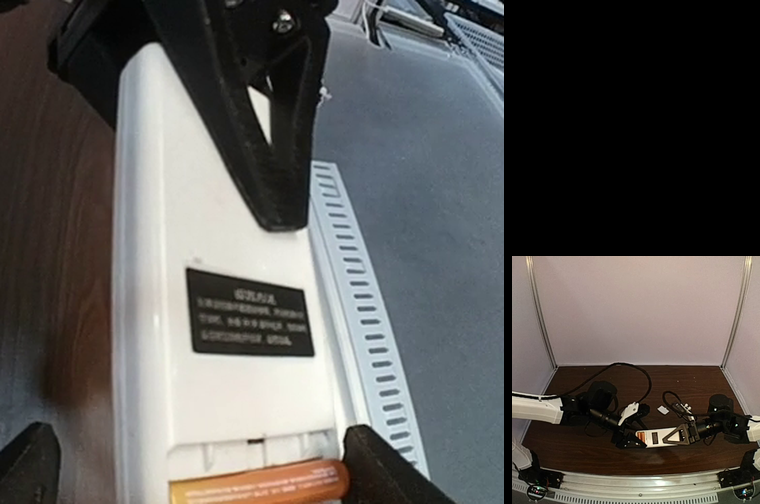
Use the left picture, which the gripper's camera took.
(1) Do we move right or left to line up with the orange battery at pixel column 258, row 492?
Solution: right
(2) Range to the orange battery at pixel column 258, row 492, in inches?
Solution: 2.8
